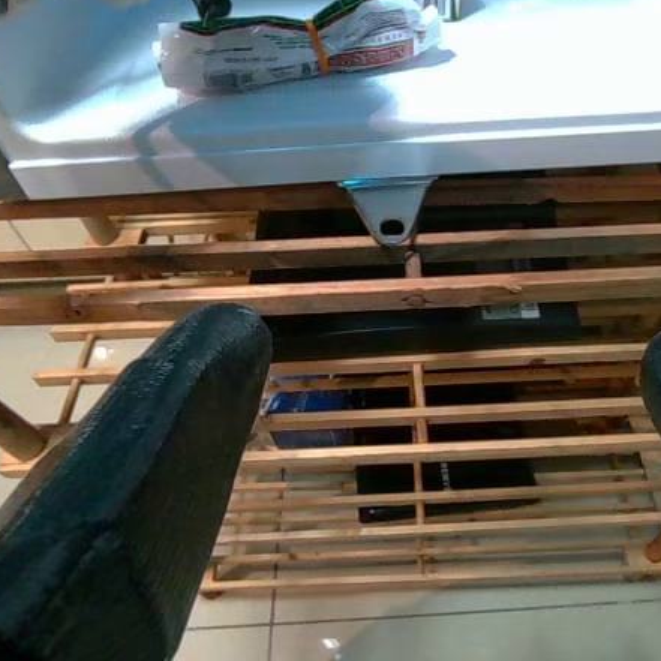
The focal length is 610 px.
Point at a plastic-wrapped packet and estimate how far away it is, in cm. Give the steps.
Position in the image: (378, 24)
Edge pixels: (162, 72), (433, 6)
Size in the image = √((433 - 162)² + (72 - 6)²) = 279 px
Physical size ≈ 14.1 cm
Distance = focal length × physical size / size in the image = 610 × 14.1 / 279 = 30.8 cm
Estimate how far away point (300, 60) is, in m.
0.30
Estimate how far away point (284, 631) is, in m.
0.81
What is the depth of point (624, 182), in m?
0.32
